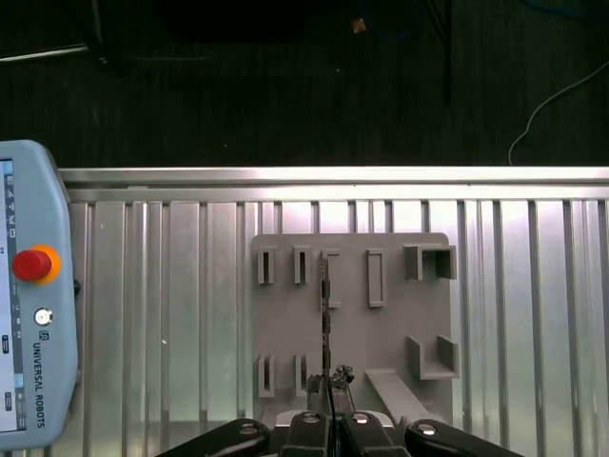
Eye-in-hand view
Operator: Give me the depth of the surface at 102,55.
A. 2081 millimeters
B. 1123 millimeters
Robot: B. 1123 millimeters
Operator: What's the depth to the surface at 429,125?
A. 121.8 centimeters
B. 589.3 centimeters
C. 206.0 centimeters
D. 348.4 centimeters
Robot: A. 121.8 centimeters
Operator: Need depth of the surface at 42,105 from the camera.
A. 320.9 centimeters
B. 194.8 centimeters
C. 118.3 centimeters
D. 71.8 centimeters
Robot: C. 118.3 centimeters
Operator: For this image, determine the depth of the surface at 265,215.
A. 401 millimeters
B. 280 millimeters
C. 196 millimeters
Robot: A. 401 millimeters
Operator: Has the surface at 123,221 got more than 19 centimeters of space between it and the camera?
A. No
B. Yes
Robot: B. Yes
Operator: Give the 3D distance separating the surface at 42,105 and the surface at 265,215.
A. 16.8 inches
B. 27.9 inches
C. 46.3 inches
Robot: C. 46.3 inches
